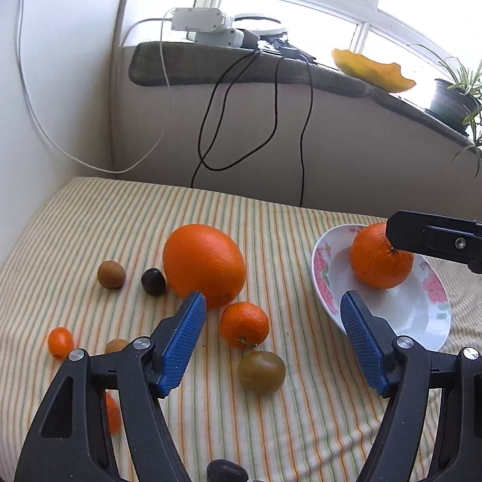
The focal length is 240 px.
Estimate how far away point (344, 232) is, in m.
0.27
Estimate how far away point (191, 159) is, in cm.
41.1
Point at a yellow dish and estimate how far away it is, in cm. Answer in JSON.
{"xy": [373, 71], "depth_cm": 34.7}
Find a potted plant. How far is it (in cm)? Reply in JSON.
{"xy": [464, 102], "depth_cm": 38.5}
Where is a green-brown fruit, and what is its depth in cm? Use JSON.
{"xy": [261, 371], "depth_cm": 14.3}
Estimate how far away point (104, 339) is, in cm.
14.4
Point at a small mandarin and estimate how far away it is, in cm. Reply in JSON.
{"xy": [244, 324], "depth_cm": 16.0}
